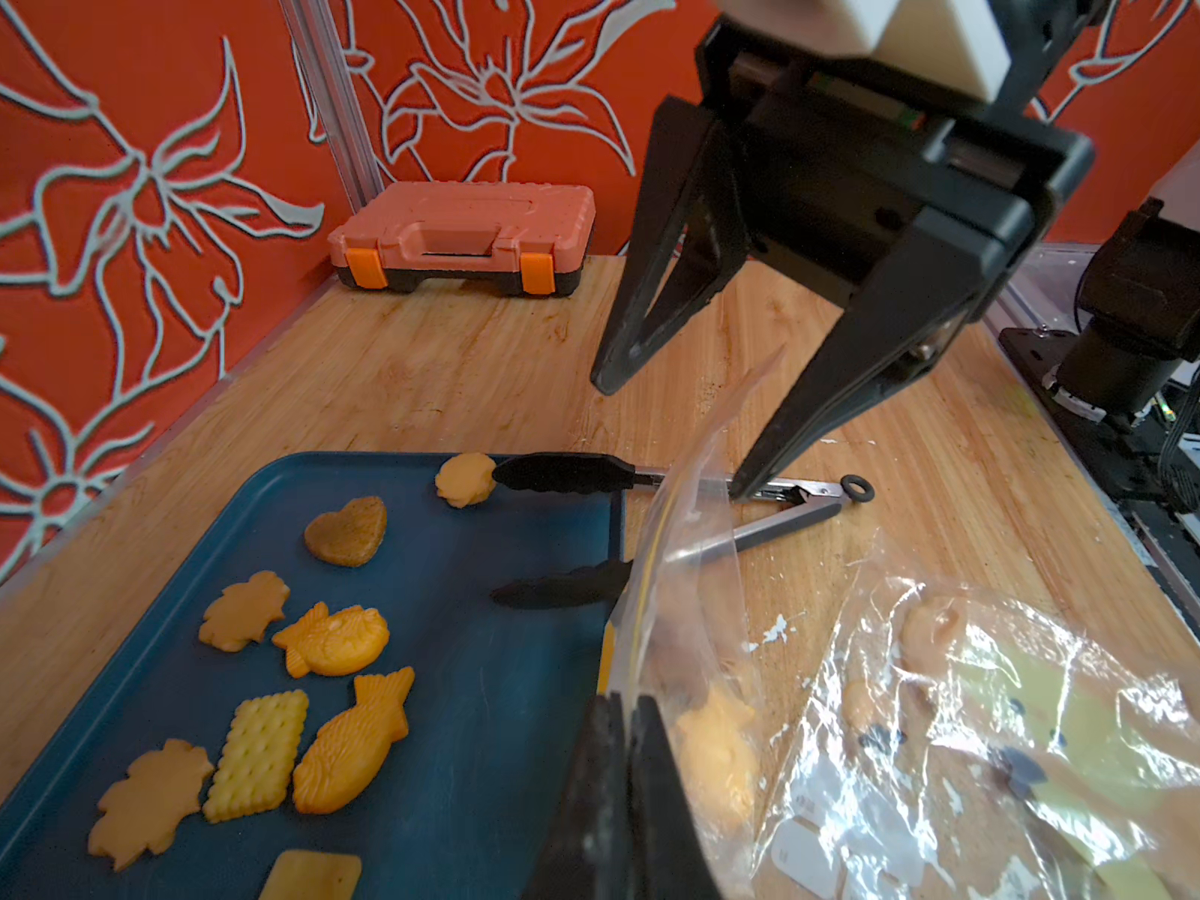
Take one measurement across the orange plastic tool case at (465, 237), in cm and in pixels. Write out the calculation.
Physical size ≈ 27.9 cm
Edges: (329, 234), (589, 240)
Size in the image = √((589 − 329)² + (240 − 234)²) = 260 px
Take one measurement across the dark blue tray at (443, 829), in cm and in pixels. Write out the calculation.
Physical size ≈ 24.2 cm
Edges: (281, 459), (281, 852)
Size in the image = 852 − 459 = 393 px
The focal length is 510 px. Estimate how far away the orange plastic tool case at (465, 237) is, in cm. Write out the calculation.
Depth = focal length × physical size / size in the image = 510 × 27.9 / 260 = 54.7 cm
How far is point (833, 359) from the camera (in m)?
0.135
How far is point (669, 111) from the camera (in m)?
0.155
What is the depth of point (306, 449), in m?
0.399
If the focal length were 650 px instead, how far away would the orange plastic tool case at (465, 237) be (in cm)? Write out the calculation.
Depth = focal length × physical size / size in the image = 650 × 27.9 / 260 = 69.8 cm
